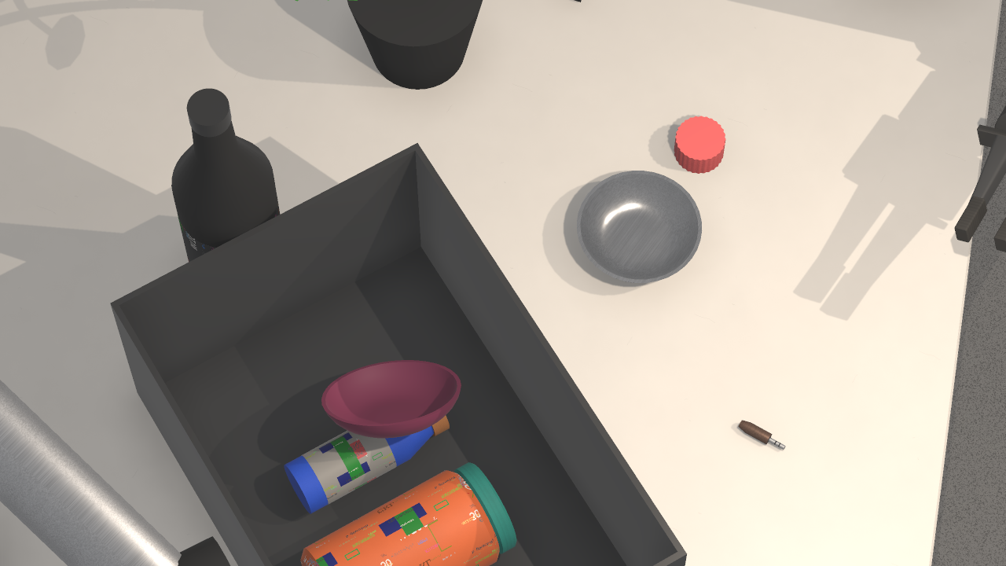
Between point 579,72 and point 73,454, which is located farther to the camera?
point 579,72

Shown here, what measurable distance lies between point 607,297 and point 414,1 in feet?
0.927

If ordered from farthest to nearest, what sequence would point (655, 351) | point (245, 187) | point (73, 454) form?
1. point (655, 351)
2. point (245, 187)
3. point (73, 454)

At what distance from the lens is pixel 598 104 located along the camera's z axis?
7.694 feet

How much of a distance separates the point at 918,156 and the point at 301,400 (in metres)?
0.544

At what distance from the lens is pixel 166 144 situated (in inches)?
91.73

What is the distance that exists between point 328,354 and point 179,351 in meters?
0.121

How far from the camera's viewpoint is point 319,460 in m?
2.164

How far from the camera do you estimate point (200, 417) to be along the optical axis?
222.5cm

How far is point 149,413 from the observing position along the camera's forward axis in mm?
2225

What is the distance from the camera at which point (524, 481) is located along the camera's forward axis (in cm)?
220.2

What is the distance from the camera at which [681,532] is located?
218.8cm

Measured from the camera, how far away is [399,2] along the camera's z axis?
2270 millimetres

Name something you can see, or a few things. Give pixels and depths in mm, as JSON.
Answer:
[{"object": "bottle", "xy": [351, 464], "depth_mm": 2165}, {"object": "cap", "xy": [699, 145], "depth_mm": 2303}]

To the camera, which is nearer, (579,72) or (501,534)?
(501,534)

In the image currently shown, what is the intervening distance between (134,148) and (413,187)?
274 millimetres

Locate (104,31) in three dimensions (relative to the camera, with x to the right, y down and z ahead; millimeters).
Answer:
(-333, -211, 2375)

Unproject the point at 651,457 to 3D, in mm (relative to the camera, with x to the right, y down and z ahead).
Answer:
(115, 136, 2214)
